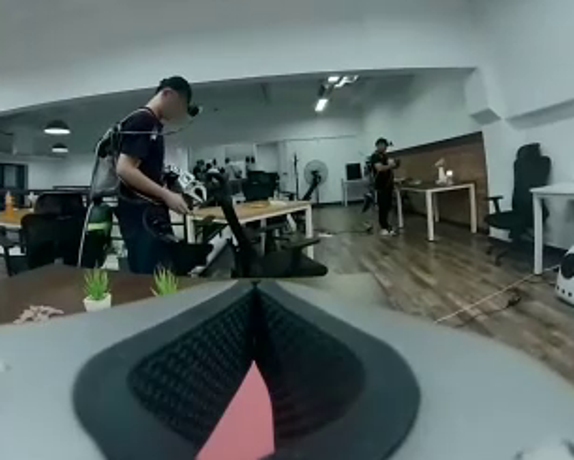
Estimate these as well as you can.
Q1. How much is the distance from the person @ [145, 164] to the surface at [173, 55]? Reply in plain English.
A1. The real-world distance between the person @ [145, 164] and the surface at [173, 55] is approximately 2.04 m.

Q2. How far are the surface at [430, 14] and the surface at [466, 51] from each other? Reply in plain English.
A2. distance from the surface at [430, 14] to the surface at [466, 51] is roughly 0.60 m

Q3. Please report the distance between the lens and the person @ [145, 164]. Reply in plain English.
A3. Judging by eye, the person @ [145, 164] is 1.23 m from the camera.

Q4. How far off is the surface at [38, 89] from whoever took this picture? Reply in plain English.
A4. Looking through the camera, the surface at [38, 89] is about 2.47 m away.

